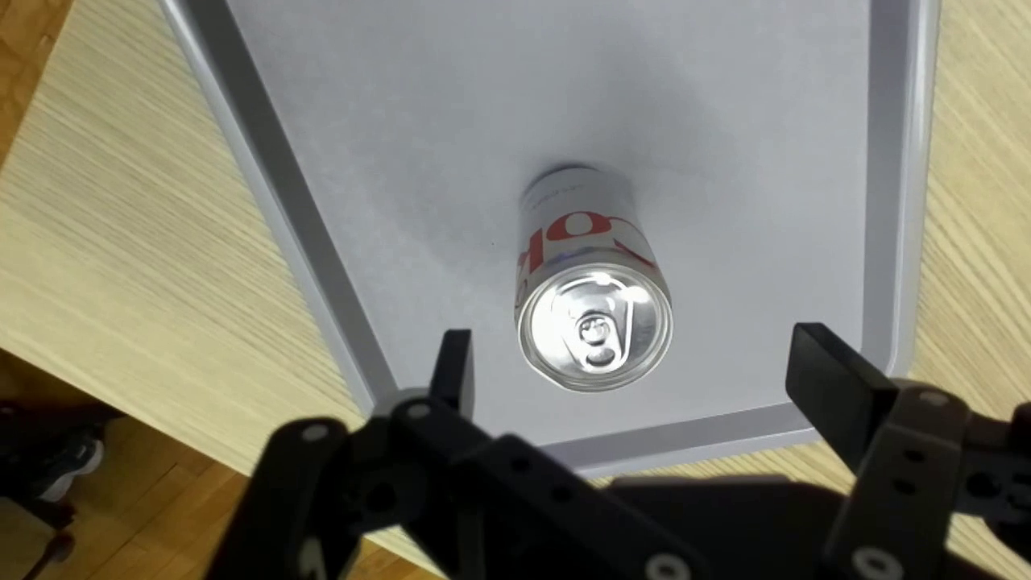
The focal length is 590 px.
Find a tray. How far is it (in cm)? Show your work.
Pixel: (399, 107)
Edges: (276, 238), (921, 238)
Size in the image = 921 - 276 = 645 px
Real size ≈ 31.2 cm
Distance from the camera = focal length * real size / size in the image = 590 * 31.2 / 645 = 28.5 cm
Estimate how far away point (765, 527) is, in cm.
8.4
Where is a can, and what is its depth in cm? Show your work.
Pixel: (592, 292)
Edges: (517, 279), (664, 279)
Size in the image = 664 - 517 = 147 px
Real size ≈ 5.1 cm
Distance from the camera = focal length * real size / size in the image = 590 * 5.1 / 147 = 20.5 cm
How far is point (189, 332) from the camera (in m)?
0.334
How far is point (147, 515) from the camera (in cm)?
148.2
